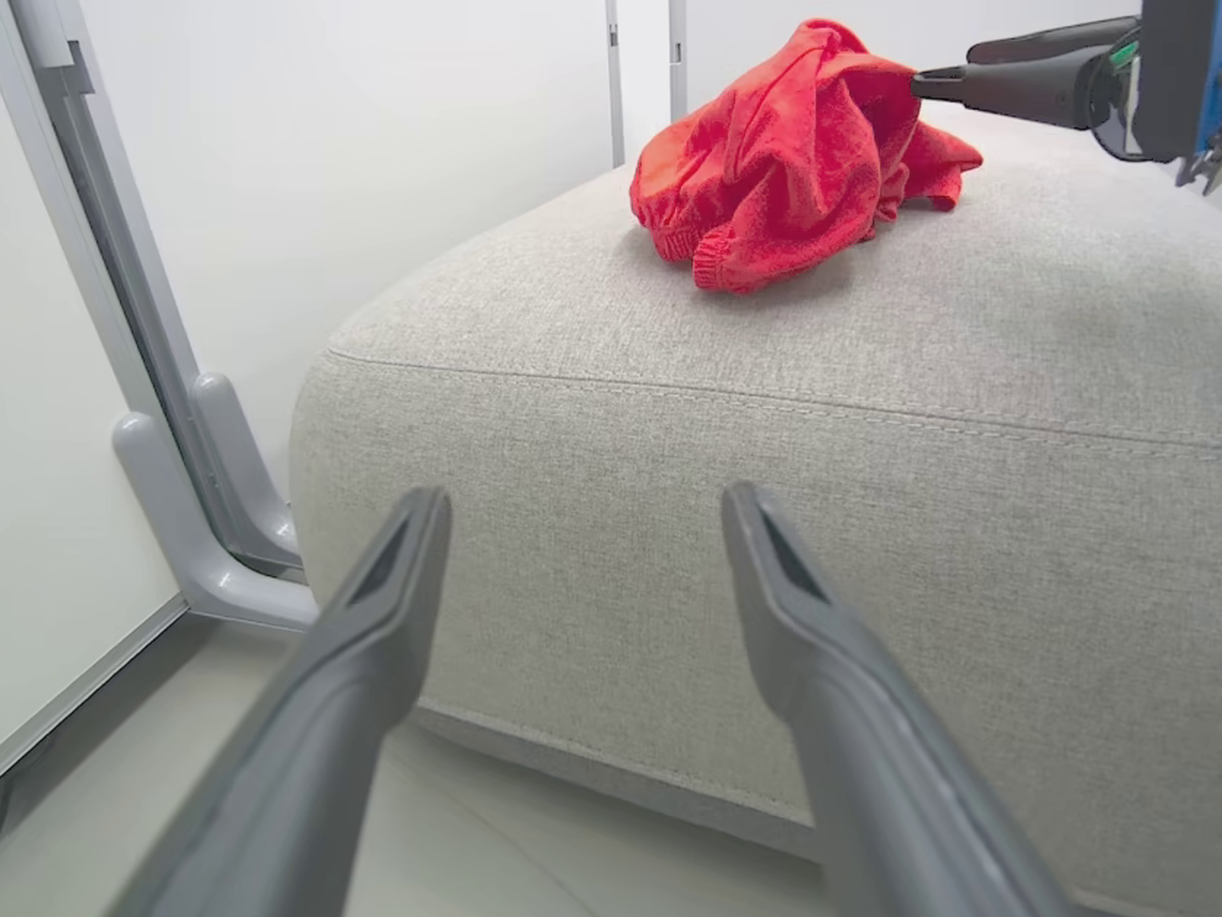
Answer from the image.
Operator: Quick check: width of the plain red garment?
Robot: 83 mm
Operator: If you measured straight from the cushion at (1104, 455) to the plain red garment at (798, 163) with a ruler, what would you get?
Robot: Just about 155 mm.
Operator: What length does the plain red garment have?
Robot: Around 119 mm long.
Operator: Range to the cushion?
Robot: Somewhere near 248 mm.
